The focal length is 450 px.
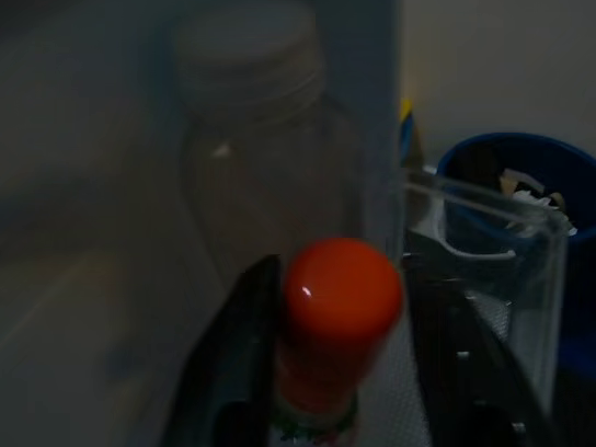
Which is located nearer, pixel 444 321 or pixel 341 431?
pixel 444 321

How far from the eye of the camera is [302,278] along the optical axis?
3.54 inches

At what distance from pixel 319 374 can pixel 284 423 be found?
0.034 metres

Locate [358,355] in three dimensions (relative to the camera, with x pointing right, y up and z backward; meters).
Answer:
(0.012, -0.026, -0.089)

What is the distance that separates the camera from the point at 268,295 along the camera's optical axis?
0.287 ft

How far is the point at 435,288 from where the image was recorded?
0.088m

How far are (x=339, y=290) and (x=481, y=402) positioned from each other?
32 millimetres

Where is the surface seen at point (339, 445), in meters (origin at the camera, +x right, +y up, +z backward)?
(0.013, -0.067, -0.133)

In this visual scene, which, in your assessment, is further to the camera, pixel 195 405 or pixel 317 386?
pixel 317 386

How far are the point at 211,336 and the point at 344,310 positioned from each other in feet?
0.082

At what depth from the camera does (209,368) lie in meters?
0.074

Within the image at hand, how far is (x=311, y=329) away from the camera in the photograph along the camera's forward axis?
8.6cm

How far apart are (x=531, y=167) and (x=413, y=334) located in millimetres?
828

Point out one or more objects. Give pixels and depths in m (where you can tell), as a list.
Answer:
- red cap (337, 298): 0.086 m
- white lid (252, 43)

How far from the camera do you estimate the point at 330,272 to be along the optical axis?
3.57 inches

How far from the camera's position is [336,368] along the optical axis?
0.093 metres

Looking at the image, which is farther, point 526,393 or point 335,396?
point 335,396

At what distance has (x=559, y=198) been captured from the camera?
797mm
